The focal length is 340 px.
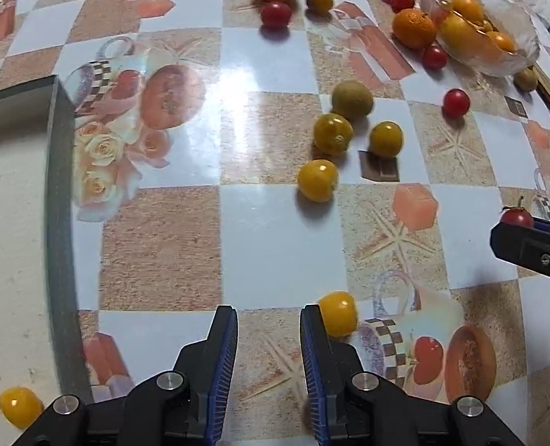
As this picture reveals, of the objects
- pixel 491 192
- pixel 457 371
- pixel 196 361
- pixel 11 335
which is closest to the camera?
pixel 196 361

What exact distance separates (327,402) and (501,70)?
28.8 cm

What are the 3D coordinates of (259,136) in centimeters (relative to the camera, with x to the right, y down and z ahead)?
(-0.9, -5.0, 19.7)

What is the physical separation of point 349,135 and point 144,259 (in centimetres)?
12.9

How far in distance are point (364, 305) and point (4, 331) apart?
0.644 ft

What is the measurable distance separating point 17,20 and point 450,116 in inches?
15.38

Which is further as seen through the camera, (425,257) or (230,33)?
(230,33)

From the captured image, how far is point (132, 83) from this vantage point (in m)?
0.201

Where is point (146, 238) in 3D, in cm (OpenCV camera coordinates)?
(-6.6, 0.8, 17.0)

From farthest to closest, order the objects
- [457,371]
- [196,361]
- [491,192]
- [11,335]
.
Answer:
[491,192] → [457,371] → [11,335] → [196,361]

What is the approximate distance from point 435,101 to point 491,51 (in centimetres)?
6.8

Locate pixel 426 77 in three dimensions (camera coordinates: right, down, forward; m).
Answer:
(0.119, -0.115, 0.235)

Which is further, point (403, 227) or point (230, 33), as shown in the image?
point (230, 33)

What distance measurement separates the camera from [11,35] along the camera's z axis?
0.208 m

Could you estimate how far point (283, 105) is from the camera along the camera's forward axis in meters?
0.207

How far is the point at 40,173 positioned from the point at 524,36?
42.1 centimetres

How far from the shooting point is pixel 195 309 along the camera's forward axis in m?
0.161

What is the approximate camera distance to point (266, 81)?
0.694 ft

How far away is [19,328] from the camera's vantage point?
13.9 centimetres

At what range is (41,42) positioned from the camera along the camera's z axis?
20.8 centimetres

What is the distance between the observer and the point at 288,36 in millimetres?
230

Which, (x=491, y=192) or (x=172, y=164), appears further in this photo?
(x=491, y=192)

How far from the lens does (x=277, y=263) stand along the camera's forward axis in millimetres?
174
